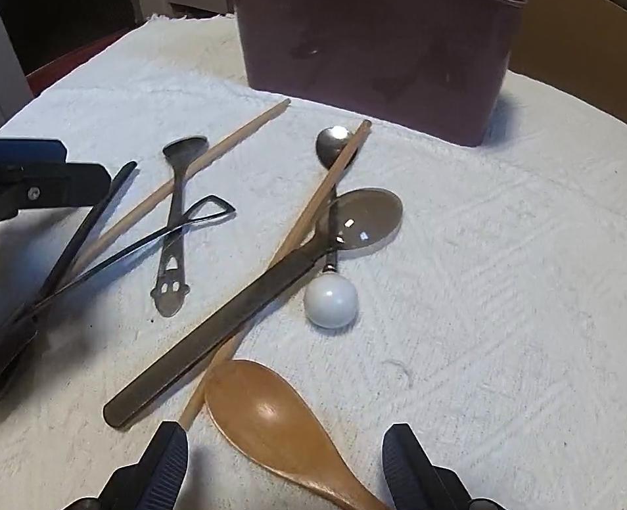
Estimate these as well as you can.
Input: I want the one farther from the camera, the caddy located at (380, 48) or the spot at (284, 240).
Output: The caddy located at (380, 48).
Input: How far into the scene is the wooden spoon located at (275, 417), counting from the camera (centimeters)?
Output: 12.6 centimeters.
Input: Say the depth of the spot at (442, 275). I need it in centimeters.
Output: 18.1 centimeters.
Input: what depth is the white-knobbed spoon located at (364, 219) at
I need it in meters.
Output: 0.196 meters.
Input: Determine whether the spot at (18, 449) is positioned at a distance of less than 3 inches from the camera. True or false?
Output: False.
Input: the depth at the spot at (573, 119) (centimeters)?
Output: 28.9 centimeters.
